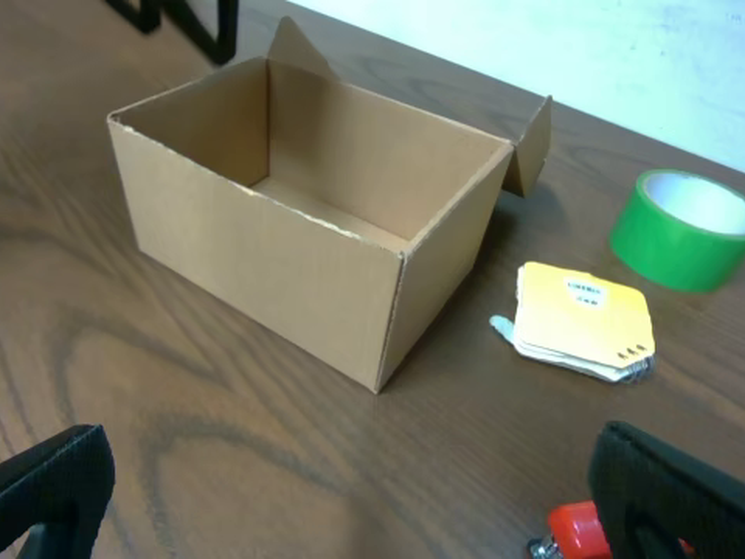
Suppose a fan blew on the yellow notepad from the side that faces the centre of the picture. Which way would it get pushed, right or left?
Right
Which way should the camera turn, left or right, for the tape roll to still be visible after whatever is at the centre of the current view has left the frame?
Right
Suppose the gripper picks items starting from the bottom of the frame and working up. Which of the yellow notepad or the tape roll does it pick first?
The yellow notepad
